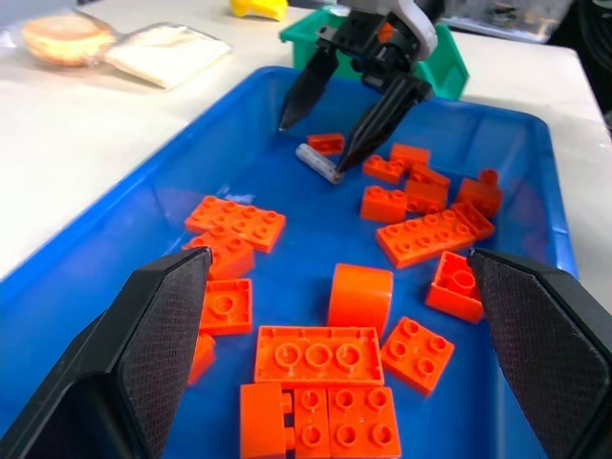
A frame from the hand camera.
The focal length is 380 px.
Would you say the blue bin seen at (x=134, y=196) or the battery seen at (x=317, y=163) is farther from the camera? Return JSON. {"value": "battery"}
camera to point (x=547, y=230) distance pls
Report lengths in metres. Return JSON. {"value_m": 0.193}
Find the depth of point (x=149, y=416). Report lengths in metres. Return JSON. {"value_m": 0.064}
Based on this photo, what's the distance between the battery seen at (x=317, y=163) and the blue bin seen at (x=134, y=196) in metres? Return JSON. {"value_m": 0.147}
Report the point-to-point distance between point (x=147, y=74) and point (x=547, y=230). Report lengths in metres. Return JSON. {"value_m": 0.413}
What depth would a depth sensor at the camera report for point (x=78, y=66) in metres? Return JSON. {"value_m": 0.440}
what is the distance from camera to point (x=359, y=342) minus the distance to point (x=522, y=385)
Report lengths in metres. Return JSON. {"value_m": 0.116}
Depth check: which is nearer the camera, point (x=425, y=353) or point (x=147, y=74)? Return JSON. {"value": "point (x=425, y=353)"}
